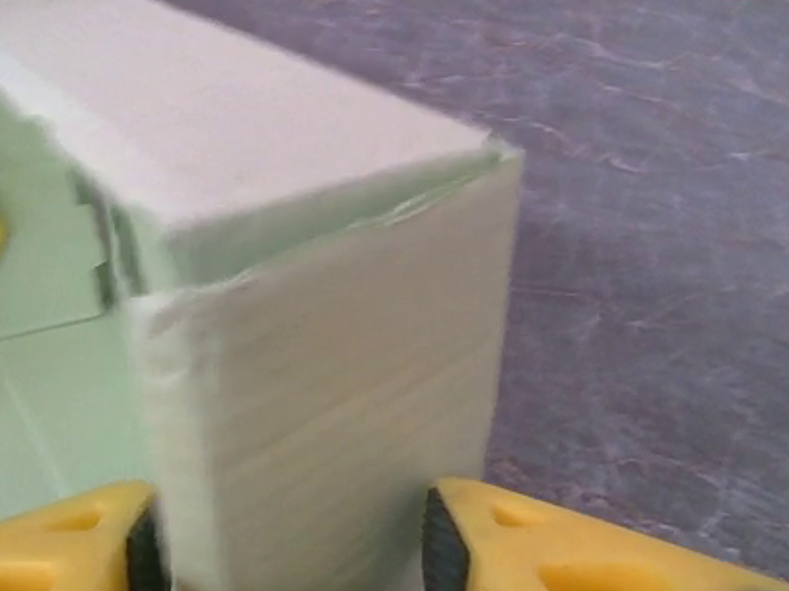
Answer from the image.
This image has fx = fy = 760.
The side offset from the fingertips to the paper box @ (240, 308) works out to 0.5 centimetres left.
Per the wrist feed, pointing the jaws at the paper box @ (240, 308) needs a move up.
